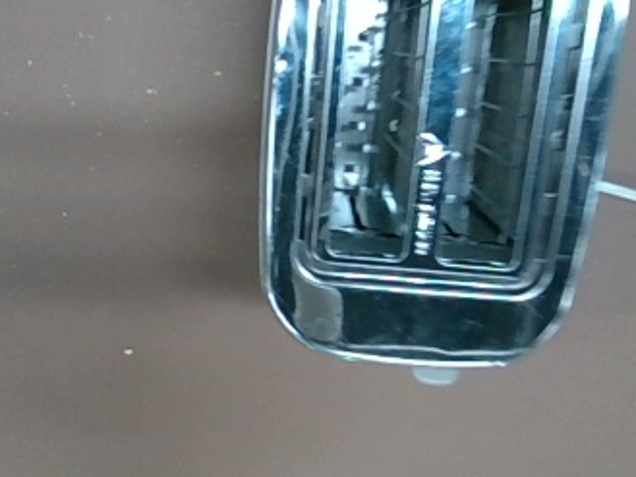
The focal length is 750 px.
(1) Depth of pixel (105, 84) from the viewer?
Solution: 50.5 centimeters.
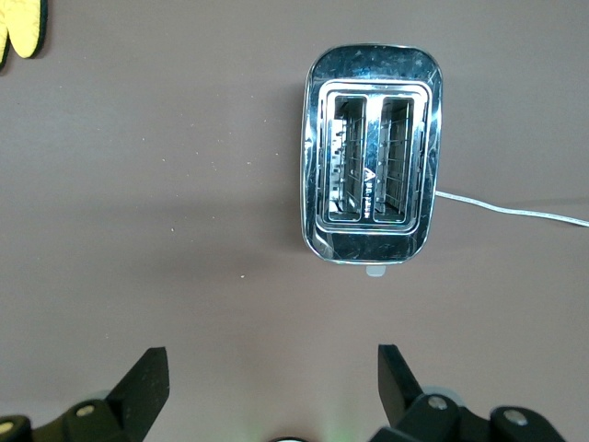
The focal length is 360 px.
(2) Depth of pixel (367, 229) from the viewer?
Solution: 41.5 centimeters.
